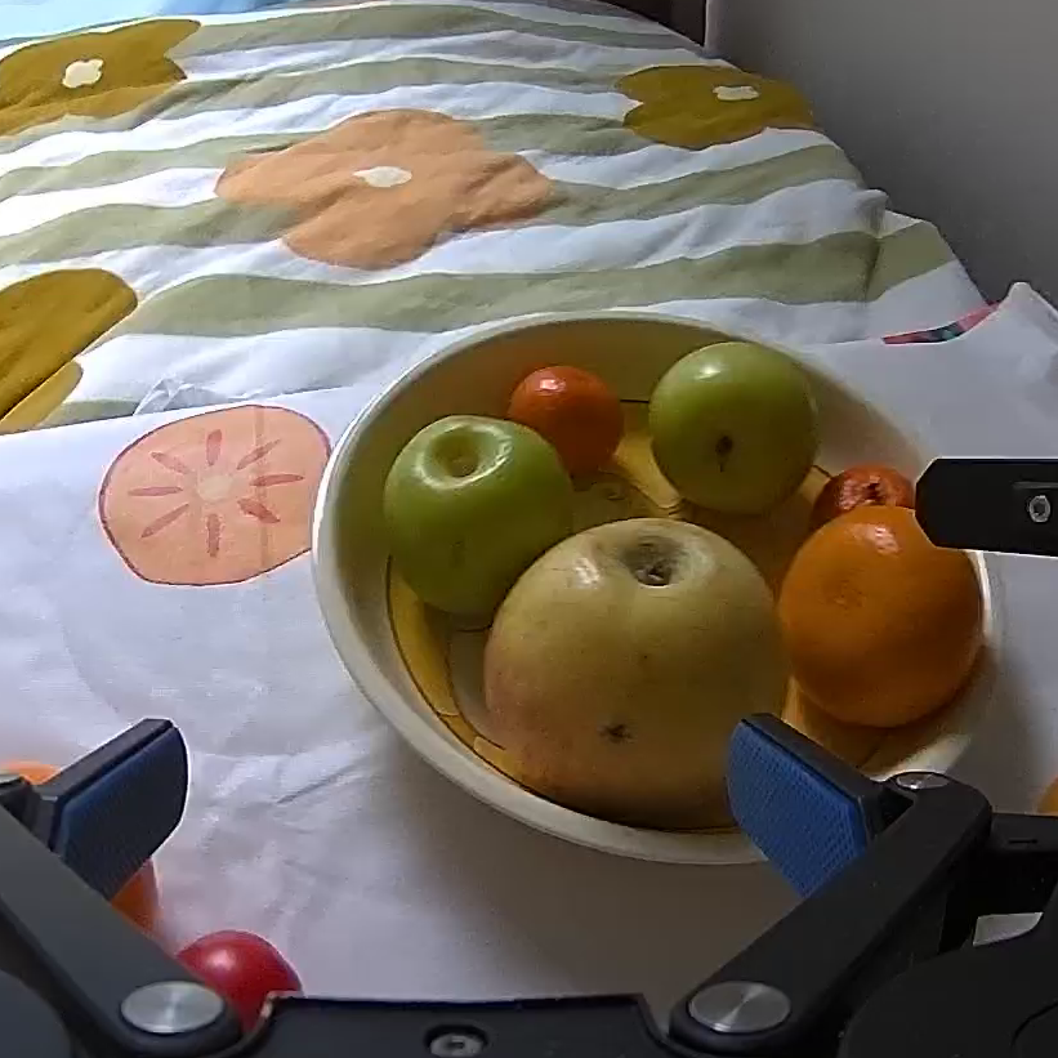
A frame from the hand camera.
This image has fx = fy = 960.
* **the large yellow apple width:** 6.7 centimeters.
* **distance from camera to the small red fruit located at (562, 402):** 29.7 centimeters.
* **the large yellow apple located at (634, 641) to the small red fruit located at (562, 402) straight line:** 11.6 centimeters.
